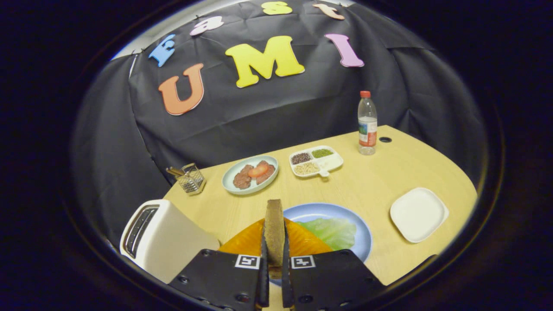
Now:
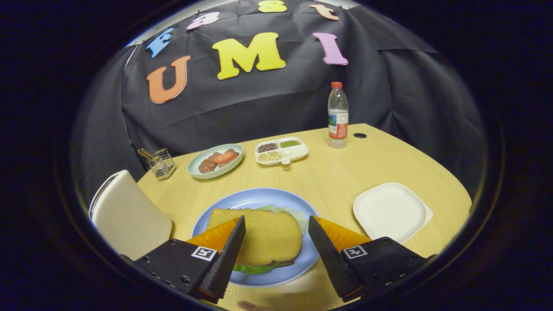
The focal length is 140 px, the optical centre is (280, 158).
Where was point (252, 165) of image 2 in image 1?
[290, 177]
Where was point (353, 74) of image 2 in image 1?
[369, 75]
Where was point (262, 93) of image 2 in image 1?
[286, 100]
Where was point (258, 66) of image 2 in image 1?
[277, 72]
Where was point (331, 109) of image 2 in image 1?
[360, 118]
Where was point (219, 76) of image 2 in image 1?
[238, 84]
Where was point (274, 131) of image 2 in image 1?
[300, 139]
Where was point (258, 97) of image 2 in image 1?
[281, 105]
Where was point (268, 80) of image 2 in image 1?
[289, 86]
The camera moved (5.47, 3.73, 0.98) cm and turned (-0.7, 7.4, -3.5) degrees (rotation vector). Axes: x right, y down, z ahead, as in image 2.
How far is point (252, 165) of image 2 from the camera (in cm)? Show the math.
Same point in image 1: (290, 177)
Lens distortion: small
With the camera's turn undone = (290, 177) rotated by (0.7, -7.4, 3.5) degrees = (271, 175)
Parallax in x = 271 - 252 = 19 px
Pixels from centre = 271 - 280 = -9 px
Depth = (focal length * move right - pixels from centre * move ahead) / parallax = (140 * 5.47 - (-9) * 0.98) / 19 = (765.8 - (-8.82)) / 19 = 774.62 / 19 = 40.8 cm
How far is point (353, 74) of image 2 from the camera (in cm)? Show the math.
Same point in image 1: (369, 75)
Lens distortion: too large to triangulate
Depth by eye ≈ 59.3 cm
